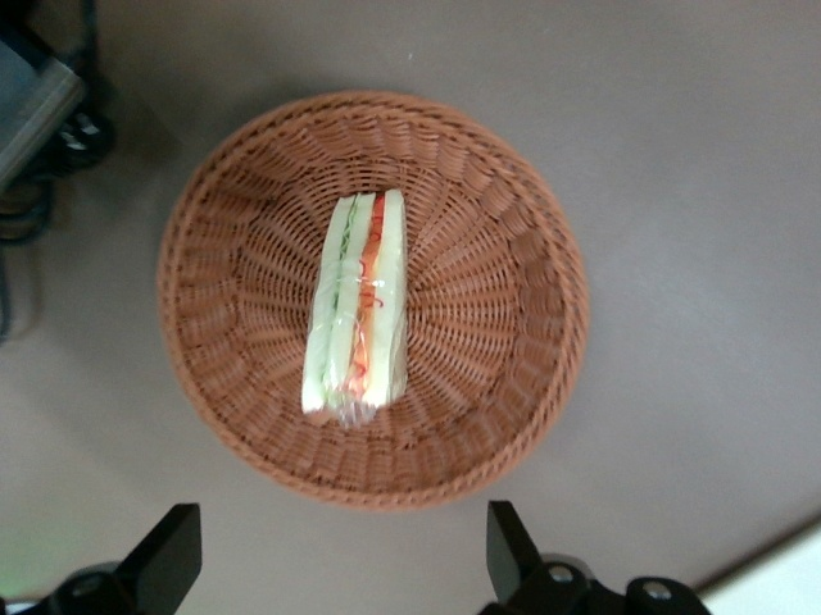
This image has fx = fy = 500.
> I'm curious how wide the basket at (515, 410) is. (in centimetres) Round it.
~29 centimeters
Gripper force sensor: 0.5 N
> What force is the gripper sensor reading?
0.5 N
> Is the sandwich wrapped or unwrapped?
Wrapped in clear plastic
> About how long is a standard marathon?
About 42.2 kilometres
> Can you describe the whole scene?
A round brown woven basket sits on a plain grey surface with a wrapped sandwich inside it. Two black gripper fingers reach in from the bottom edge. Part of a dark device with black cables shows at the upper left.
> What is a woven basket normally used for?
Holding or carrying things
